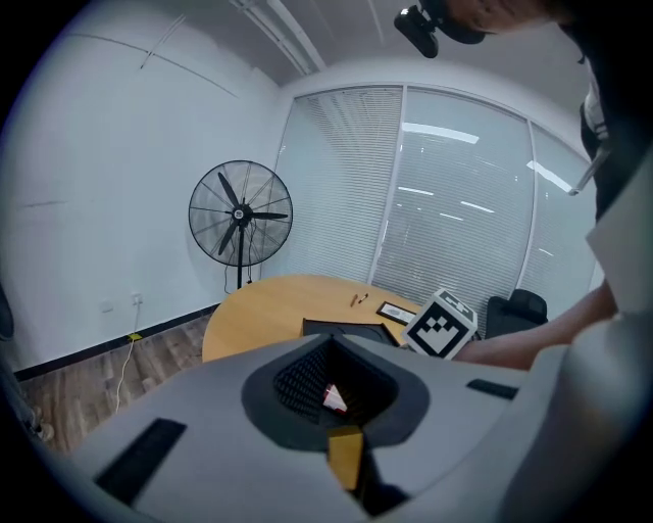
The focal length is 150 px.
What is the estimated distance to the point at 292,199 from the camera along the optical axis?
1290 mm

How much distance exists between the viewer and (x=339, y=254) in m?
1.18

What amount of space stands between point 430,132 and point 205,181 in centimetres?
161.1

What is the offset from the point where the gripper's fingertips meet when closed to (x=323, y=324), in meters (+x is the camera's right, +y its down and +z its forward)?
(-0.021, 0.113, 0.276)

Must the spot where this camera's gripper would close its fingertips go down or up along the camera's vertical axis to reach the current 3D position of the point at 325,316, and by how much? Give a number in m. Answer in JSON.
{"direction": "down", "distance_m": 0.155}

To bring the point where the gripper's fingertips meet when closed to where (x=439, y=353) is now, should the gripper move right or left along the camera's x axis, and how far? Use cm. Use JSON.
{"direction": "right", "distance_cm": 12.1}

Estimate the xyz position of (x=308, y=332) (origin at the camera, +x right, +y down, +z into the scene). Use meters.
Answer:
(-0.048, 0.170, 0.345)

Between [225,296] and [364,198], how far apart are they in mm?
1607

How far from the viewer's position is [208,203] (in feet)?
2.90

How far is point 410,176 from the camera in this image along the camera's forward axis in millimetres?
904

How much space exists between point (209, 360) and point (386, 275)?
1051 millimetres

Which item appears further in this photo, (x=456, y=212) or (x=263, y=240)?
(x=263, y=240)

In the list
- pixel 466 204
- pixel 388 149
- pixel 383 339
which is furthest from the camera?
pixel 388 149

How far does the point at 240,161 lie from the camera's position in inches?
34.94

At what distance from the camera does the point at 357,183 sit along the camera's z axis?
1059mm

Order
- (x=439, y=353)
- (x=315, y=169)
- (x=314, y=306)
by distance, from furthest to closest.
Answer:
(x=315, y=169) > (x=314, y=306) > (x=439, y=353)

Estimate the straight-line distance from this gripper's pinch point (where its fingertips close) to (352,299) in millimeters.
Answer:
668

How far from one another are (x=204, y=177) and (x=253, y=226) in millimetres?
512

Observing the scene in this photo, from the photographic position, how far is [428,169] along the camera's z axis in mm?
847

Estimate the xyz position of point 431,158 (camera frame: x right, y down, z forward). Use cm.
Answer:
(69.6, -69.6, 82.5)

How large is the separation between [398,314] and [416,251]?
1.650ft

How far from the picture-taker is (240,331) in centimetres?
37.3

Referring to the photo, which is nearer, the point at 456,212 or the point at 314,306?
the point at 314,306

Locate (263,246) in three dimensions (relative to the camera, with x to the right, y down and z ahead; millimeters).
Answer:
(-511, -111, 1155)

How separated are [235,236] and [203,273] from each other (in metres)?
0.50

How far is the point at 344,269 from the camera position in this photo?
1.18 metres

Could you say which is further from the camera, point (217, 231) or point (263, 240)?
point (263, 240)
